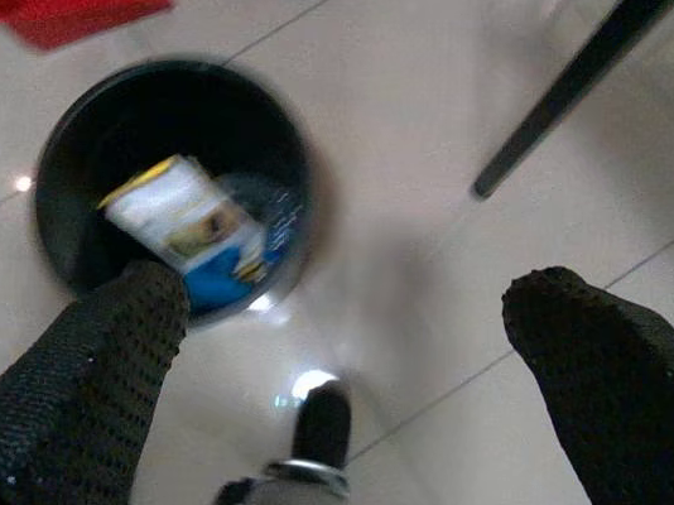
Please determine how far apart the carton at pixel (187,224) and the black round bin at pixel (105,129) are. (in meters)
approx. 0.125 m
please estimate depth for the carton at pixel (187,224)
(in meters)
approx. 0.537 m
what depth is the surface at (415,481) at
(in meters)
approx. 0.626 m
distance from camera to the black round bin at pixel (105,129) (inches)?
approx. 19.4 in
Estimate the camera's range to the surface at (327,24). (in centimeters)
approx. 71.3 cm
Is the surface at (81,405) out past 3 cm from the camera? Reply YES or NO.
YES
